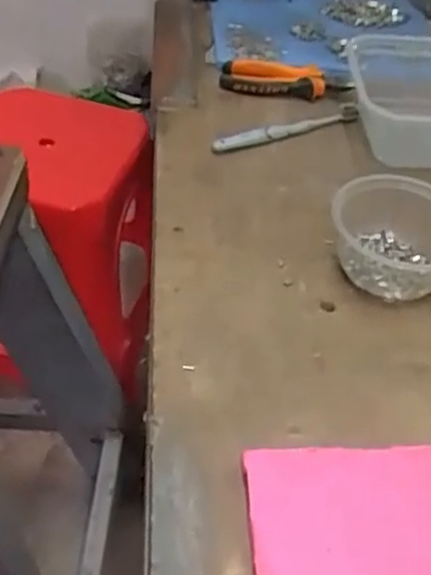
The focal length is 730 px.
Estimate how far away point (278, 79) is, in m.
0.83
